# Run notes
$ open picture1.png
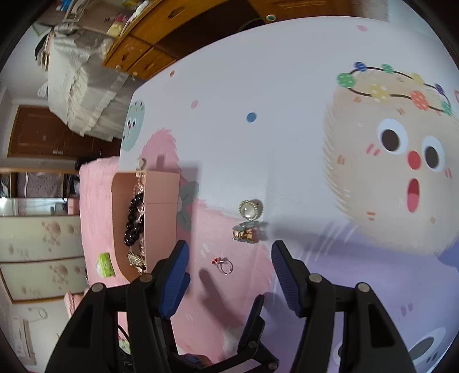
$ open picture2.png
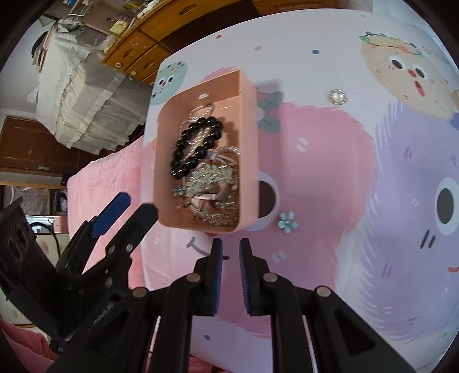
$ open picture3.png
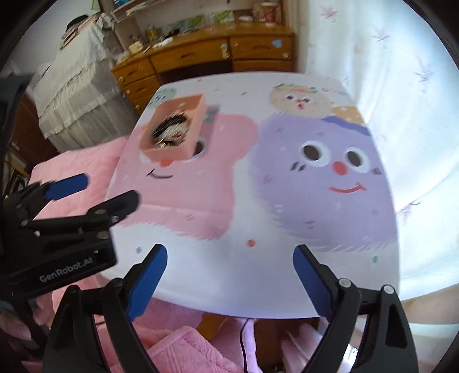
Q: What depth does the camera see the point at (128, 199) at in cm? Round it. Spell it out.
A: Twelve centimetres
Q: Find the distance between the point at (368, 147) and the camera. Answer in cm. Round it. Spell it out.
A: Thirty-one centimetres
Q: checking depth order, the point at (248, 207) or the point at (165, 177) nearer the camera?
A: The point at (248, 207)
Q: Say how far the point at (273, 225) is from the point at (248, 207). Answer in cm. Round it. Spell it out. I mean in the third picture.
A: Five centimetres
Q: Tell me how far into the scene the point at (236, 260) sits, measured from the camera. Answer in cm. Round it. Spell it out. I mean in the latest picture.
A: Twenty-seven centimetres
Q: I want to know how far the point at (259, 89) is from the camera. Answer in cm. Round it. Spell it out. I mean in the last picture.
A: Forty-three centimetres
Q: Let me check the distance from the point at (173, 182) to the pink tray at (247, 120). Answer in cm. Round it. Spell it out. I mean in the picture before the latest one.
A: Thirteen centimetres
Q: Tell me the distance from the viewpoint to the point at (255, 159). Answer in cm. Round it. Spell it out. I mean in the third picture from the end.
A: Sixteen centimetres
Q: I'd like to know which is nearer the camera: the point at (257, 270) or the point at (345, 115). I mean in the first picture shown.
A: The point at (345, 115)
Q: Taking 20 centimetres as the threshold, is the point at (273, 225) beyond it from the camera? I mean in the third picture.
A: Yes
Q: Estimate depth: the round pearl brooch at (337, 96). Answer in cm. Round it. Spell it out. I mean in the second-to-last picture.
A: Fifteen centimetres
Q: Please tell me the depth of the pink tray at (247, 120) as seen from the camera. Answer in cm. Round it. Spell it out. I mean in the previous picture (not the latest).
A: Seventeen centimetres
